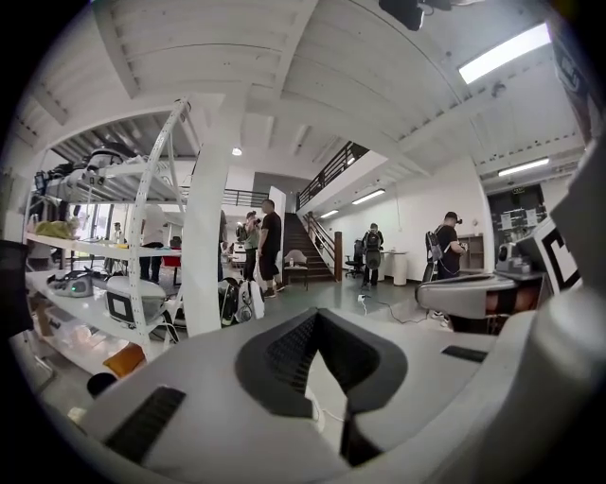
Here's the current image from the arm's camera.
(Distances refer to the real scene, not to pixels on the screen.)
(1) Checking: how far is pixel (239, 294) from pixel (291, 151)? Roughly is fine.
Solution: About 6.4 m.
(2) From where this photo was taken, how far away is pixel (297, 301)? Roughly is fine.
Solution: About 1.9 m.
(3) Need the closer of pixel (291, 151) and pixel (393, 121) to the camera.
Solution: Pixel (393, 121).
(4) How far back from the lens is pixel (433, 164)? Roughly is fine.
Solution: About 2.0 m.
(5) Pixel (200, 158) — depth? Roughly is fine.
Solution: About 0.8 m.
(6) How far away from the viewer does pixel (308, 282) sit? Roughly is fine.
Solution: About 3.0 m.
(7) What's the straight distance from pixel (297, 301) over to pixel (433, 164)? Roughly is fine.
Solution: About 3.4 m.
